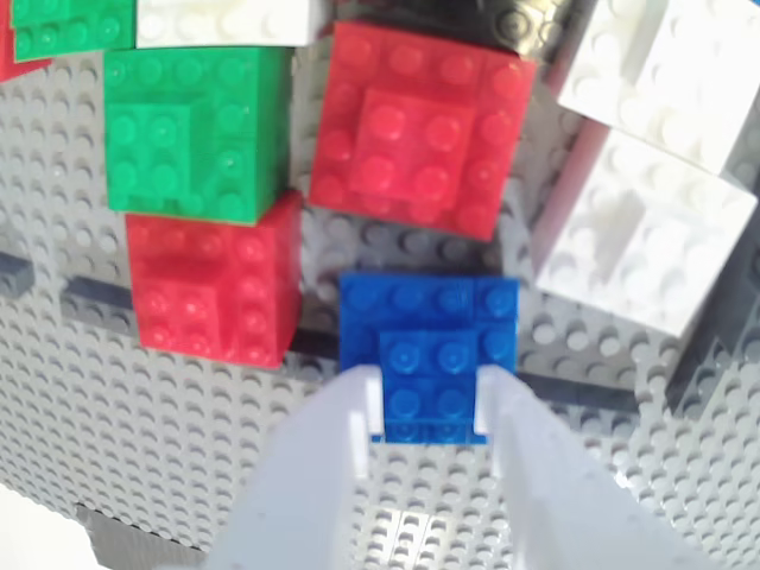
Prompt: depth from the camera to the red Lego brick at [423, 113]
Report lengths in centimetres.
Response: 9.3 cm

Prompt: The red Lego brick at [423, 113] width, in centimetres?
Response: 3.1 cm

